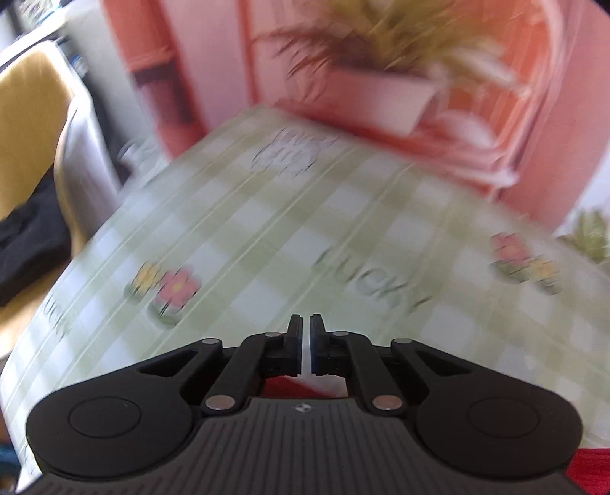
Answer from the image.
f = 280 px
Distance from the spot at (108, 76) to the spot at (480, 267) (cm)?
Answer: Approx. 136.2 centimetres.
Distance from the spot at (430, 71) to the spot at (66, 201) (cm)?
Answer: Approx. 47.2 centimetres.
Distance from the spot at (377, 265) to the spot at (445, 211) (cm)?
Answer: Approx. 8.8 centimetres.
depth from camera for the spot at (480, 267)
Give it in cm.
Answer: Approx. 19.6 centimetres.
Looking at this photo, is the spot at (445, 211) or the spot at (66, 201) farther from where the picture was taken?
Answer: The spot at (66, 201).
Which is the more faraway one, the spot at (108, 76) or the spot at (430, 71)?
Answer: The spot at (108, 76).
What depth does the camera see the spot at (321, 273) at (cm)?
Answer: Approx. 20.8 centimetres.
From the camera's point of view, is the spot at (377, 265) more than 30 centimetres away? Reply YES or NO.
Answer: NO.
